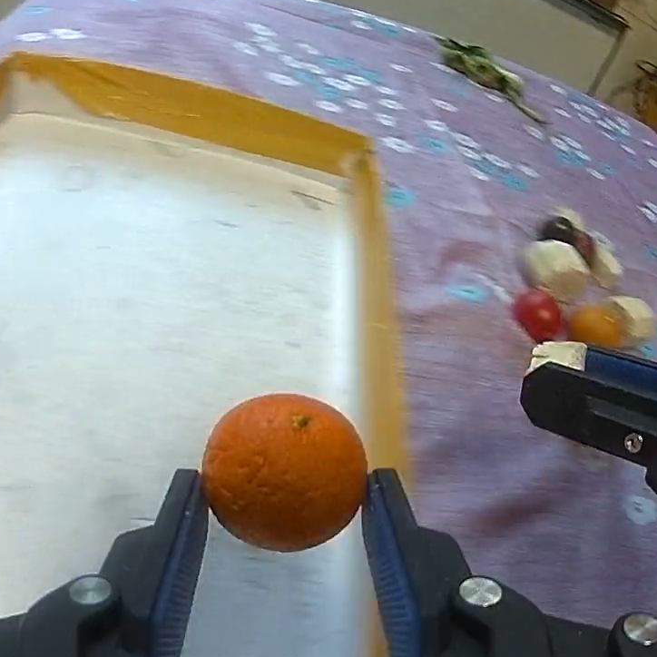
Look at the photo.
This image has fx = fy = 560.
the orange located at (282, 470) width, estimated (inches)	1.3
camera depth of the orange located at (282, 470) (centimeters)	10.4
